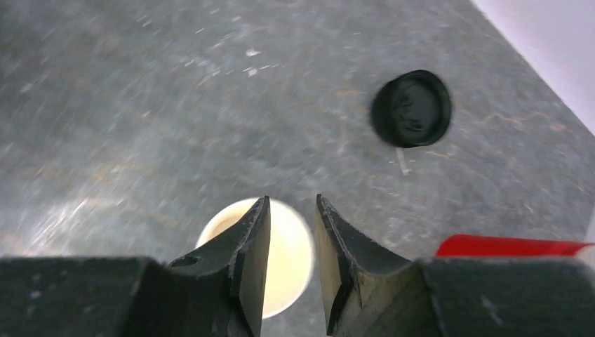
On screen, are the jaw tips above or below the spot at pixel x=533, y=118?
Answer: below
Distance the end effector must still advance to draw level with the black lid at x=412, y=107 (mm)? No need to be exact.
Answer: 222 mm
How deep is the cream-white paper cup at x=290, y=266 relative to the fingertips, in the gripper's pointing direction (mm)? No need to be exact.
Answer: 7 mm
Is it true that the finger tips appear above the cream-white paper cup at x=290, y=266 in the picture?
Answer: yes
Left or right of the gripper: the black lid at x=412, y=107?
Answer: right
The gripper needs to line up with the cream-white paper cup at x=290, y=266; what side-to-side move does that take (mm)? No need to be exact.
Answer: left by 3 mm
